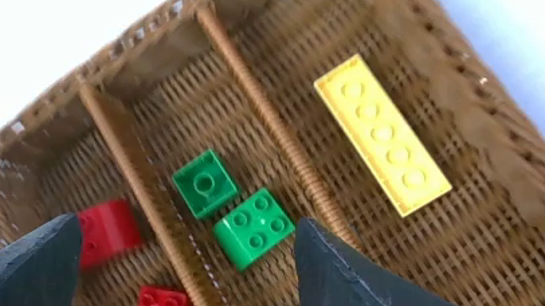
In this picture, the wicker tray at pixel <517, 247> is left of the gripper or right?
Right.
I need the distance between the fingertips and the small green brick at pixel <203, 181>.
7.3 inches.
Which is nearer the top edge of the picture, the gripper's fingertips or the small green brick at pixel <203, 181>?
The small green brick at pixel <203, 181>.
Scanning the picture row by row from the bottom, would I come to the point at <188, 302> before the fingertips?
Yes.
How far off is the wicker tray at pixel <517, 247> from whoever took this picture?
11.4 inches.
